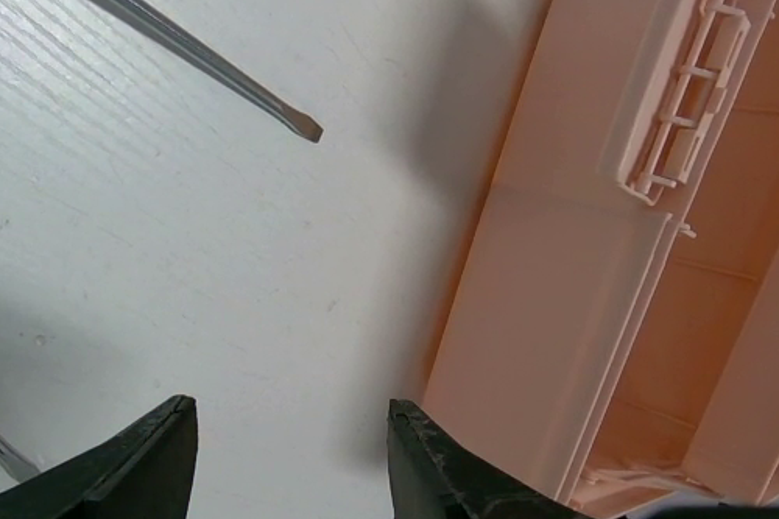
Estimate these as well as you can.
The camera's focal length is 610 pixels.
Query: How deep is the long screwdriver seen at (200, 53) relative to the fingertips, in the gripper's pointing direction?
1. 2.6 inches
2. 1.3 inches
3. 0.6 inches
4. 5.2 inches
Result: 4
Query: Relative to the gripper, is the long screwdriver seen at (200, 53) on the left?
1. No
2. Yes
Result: 2
